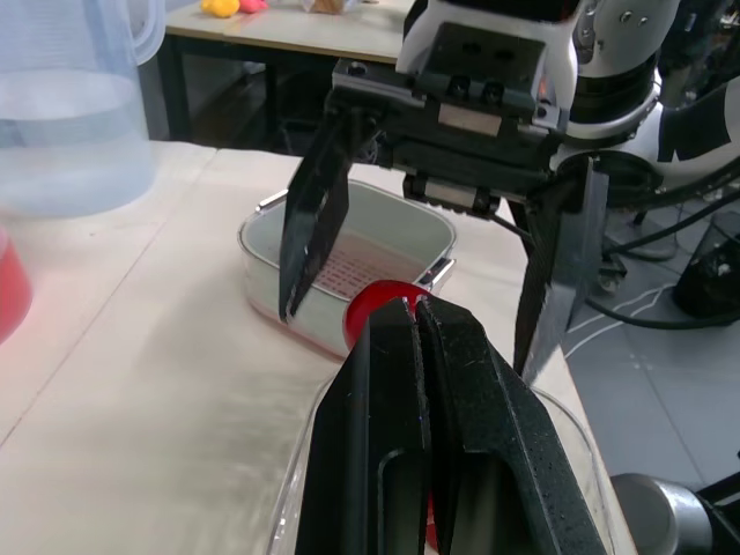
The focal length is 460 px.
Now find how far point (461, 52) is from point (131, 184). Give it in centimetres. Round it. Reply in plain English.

Estimated: 46 cm.

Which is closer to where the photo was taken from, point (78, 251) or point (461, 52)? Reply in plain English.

Point (461, 52), it seems.

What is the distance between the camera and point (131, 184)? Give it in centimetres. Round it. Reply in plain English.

I'd estimate 49 cm.

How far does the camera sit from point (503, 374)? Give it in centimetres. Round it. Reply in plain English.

About 7 cm.

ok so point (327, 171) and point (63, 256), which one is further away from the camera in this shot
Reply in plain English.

Point (63, 256), I'd say.

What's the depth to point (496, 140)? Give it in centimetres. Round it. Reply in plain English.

Roughly 14 cm.

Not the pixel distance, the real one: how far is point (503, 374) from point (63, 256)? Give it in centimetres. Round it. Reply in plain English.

Best guess: 47 cm.

